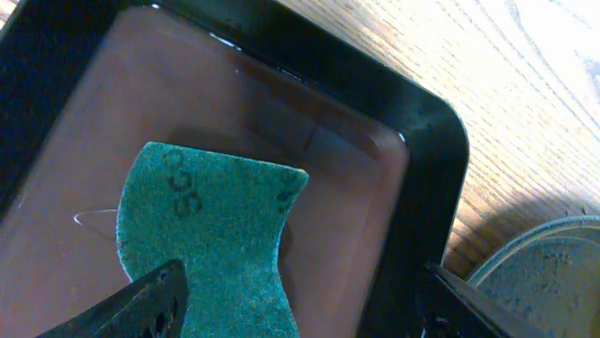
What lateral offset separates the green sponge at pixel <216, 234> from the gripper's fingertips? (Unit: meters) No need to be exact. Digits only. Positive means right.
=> -0.03
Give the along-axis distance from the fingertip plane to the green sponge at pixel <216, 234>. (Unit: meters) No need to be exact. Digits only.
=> 0.03
